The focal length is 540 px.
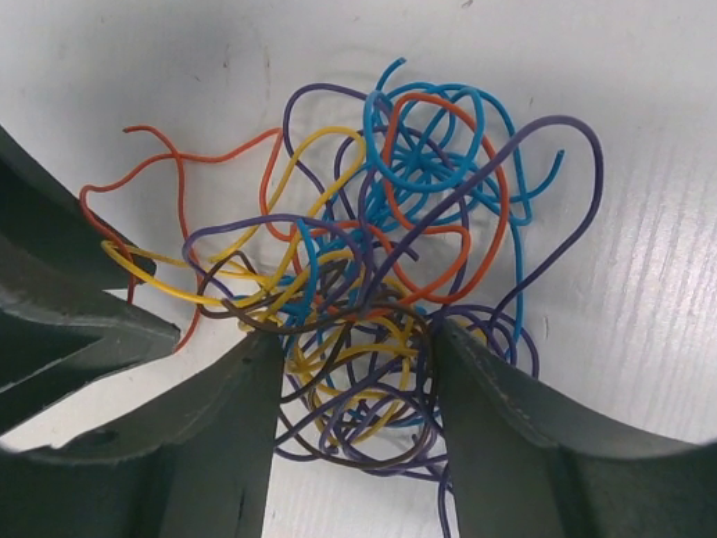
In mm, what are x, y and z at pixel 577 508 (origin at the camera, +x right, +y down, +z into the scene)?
(22, 24, 53)

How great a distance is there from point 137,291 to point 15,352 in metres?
0.08

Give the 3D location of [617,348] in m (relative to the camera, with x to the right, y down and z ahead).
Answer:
(0.076, 0.023, 0.156)

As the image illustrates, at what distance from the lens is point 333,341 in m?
0.17

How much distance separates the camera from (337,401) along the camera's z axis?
0.17 metres

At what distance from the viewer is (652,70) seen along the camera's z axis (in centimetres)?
14.8

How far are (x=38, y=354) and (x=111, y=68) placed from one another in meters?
0.12

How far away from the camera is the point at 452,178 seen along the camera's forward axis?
0.507 ft

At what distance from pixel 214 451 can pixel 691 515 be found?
0.06m

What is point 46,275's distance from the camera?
0.12m

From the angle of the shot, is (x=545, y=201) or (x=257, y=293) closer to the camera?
(x=545, y=201)

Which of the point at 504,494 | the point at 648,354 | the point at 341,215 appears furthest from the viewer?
the point at 341,215

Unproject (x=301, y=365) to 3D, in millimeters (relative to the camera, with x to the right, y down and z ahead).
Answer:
(-18, 30, 168)

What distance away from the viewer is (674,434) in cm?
15.3

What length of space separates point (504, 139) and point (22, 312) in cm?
13.4

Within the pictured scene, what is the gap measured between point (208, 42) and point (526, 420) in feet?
0.57

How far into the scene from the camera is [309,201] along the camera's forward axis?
0.18 m

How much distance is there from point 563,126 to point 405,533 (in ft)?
0.46

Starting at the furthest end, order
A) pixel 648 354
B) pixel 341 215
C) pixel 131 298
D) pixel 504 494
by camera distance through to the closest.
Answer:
pixel 131 298 → pixel 341 215 → pixel 648 354 → pixel 504 494

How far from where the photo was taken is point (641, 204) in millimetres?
151

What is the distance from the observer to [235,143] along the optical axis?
19.3cm

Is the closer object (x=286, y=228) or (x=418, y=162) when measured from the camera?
(x=418, y=162)
